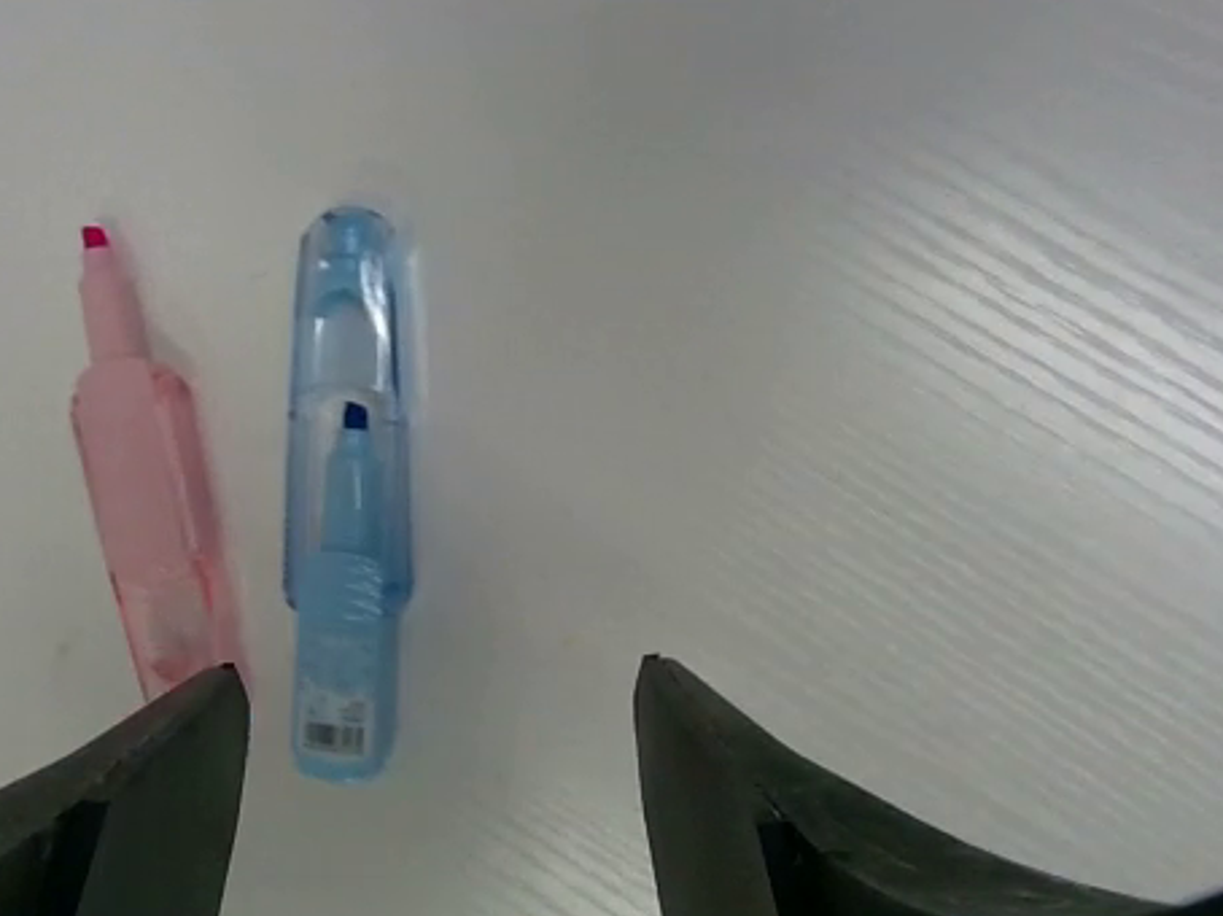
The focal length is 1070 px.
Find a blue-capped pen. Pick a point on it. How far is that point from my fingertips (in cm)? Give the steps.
Where the fingertips would meet: at (439, 687), depth ≈ 14.9 cm
Blue-capped pen: at (348, 480), depth ≈ 22.0 cm
Ahead = object depth - fingertip depth = 22.0 - 14.9 = 7.1 cm
Right of the fingertips ≈ -2.1 cm
Down from the fingertips ≈ -3.3 cm
Total distance = sqrt(ahead^2 + right^2 + down^2) = sqrt(7.1^2 + (-2.1)^2 + (-3.3)^2) = 8.1 cm
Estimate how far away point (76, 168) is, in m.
0.24
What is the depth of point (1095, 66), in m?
0.19
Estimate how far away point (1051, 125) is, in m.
0.19
